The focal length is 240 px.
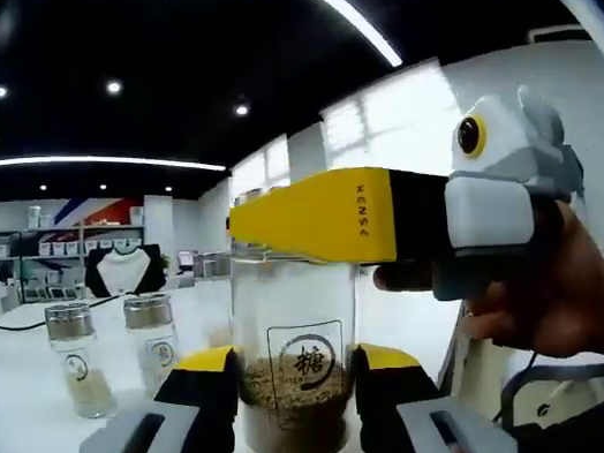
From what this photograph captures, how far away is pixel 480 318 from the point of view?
9.9cm

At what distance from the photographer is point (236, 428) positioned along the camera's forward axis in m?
0.112

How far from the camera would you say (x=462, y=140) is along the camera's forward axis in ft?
0.380

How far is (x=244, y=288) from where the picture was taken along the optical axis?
0.268 ft

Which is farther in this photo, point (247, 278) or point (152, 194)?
point (152, 194)

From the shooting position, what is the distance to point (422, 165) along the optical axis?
2.107 metres

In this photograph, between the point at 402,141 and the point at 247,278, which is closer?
the point at 247,278

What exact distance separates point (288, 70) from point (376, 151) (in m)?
1.386

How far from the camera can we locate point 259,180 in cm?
382.7

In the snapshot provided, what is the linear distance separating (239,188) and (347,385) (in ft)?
14.334

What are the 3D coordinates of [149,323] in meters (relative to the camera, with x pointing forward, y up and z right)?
(0.150, -0.074, -0.119)

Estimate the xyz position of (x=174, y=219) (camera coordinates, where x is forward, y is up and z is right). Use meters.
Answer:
(4.835, 0.185, -2.807)

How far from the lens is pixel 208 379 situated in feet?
0.233

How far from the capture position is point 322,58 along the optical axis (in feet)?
7.353

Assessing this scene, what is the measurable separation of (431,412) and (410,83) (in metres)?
2.852

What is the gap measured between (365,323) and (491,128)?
297 mm

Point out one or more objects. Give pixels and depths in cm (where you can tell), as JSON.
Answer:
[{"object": "white bench", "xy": [14, 410]}, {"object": "seasoning bottle", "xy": [293, 364], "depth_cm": 7.5}, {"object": "dark cable", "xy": [31, 326]}]

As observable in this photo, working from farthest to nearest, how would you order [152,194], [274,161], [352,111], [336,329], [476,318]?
[152,194] > [274,161] > [352,111] > [476,318] > [336,329]
